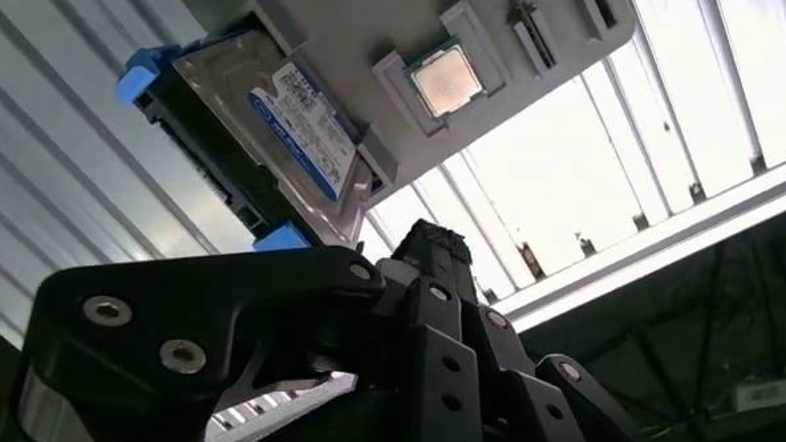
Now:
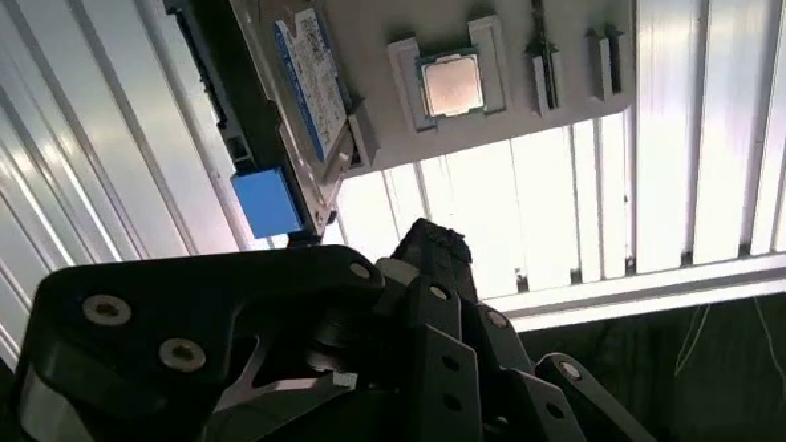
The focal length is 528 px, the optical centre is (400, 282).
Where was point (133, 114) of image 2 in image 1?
[181, 212]
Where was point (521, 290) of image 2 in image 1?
[587, 253]
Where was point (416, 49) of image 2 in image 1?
[400, 61]
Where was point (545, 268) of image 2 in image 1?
[606, 225]
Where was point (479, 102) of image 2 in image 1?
[478, 87]
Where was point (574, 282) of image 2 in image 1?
[640, 228]
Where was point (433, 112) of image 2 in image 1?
[437, 112]
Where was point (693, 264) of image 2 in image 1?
[768, 168]
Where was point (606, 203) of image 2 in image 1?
[646, 138]
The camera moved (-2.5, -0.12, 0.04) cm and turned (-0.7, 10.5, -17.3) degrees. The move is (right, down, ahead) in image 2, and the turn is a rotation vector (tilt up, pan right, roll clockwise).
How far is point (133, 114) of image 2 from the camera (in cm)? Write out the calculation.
In image 1: (181, 212)
Lens distortion: small
Corrected for the turn = (181, 212) rotated by (0.7, -10.5, 17.3) degrees = (94, 115)
Parallax in x = 94 - 133 = -39 px
Pixels from centre = 94 - 400 = -306 px
Depth = (focal length * move right - pixels from centre * move ahead) / parallax = (528 * (-2.5) - (-306) * 0.04) / (-39) = (-1320 - (-12.24)) / (-39) = -1307.76 / (-39) = 33.5 cm
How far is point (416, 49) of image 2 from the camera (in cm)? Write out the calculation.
In image 1: (400, 61)
Lens distortion: small
Corrected for the turn = (400, 61) rotated by (0.7, -10.5, 17.3) degrees = (372, 48)
Parallax in x = 372 - 416 = -44 px
Pixels from centre = 372 - 400 = -28 px
Depth = (focal length * move right - pixels from centre * move ahead) / parallax = (528 * (-2.5) - (-28) * 0.04) / (-44) = (-1320 - (-1.12)) / (-44) = -1318.88 / (-44) = 30.0 cm
